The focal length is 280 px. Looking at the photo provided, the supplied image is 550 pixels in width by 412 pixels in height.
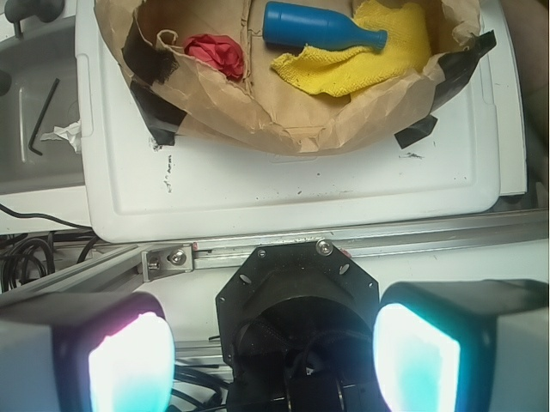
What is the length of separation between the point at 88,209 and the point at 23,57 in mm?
227

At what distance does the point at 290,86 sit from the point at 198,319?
23.4 cm

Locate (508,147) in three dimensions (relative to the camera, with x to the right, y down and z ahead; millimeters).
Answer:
(240, -60, 254)

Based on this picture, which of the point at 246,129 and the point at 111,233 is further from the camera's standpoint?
the point at 111,233

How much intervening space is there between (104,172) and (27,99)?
181mm

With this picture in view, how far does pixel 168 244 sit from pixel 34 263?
0.469 feet

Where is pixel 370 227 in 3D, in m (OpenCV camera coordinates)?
(0.099, 0.017, 0.254)

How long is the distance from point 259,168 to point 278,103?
6.4 cm

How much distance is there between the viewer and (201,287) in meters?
0.262

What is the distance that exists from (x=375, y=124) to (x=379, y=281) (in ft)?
0.534

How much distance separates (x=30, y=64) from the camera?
302 mm

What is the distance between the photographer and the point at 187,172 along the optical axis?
0.251 metres

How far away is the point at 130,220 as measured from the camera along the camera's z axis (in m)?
0.248

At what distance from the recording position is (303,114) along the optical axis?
0.852ft

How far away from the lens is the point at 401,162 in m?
0.254

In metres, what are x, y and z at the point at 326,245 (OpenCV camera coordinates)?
(0.057, 0.031, 0.248)

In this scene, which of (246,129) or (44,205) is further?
(44,205)

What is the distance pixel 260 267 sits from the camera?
24.7 centimetres

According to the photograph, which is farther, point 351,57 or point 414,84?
point 351,57

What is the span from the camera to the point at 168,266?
24.4 cm

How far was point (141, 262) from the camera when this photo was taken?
0.733 feet
